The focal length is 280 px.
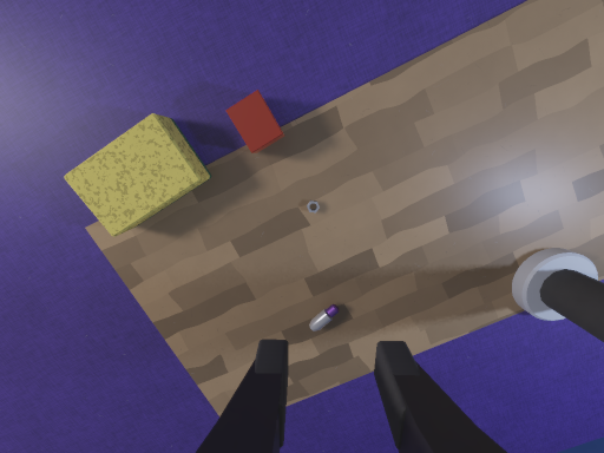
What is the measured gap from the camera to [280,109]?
0.30 meters

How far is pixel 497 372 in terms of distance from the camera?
0.39 meters

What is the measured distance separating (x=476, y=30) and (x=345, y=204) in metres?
0.22

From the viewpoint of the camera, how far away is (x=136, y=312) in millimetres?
361

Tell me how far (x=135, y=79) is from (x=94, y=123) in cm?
6.5

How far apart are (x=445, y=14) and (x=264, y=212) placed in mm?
273

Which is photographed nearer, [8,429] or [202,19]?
[202,19]

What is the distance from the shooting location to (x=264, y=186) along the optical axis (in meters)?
0.32

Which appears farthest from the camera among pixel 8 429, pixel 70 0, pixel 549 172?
pixel 8 429

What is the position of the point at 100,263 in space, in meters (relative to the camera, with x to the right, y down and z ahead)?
(-0.244, 0.045, 0.343)

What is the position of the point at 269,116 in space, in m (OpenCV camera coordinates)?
(-0.031, -0.104, 0.266)

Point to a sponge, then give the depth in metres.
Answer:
(138,174), 0.276 metres

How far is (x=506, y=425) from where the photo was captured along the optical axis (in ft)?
1.37

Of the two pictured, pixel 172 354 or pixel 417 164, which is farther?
pixel 172 354

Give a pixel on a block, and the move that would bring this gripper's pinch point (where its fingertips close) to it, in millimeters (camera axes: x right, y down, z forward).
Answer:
[255,122], offset (-54, -141, 176)

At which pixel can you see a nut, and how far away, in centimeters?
(312, 210), 32.1 centimeters

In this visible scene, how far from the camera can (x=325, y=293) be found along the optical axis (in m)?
0.35

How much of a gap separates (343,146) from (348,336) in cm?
24.2

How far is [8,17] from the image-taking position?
0.904ft

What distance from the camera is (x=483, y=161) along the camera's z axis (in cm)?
31.6

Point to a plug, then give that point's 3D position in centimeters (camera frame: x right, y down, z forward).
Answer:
[323, 317], at (2.7, 11.2, 34.7)
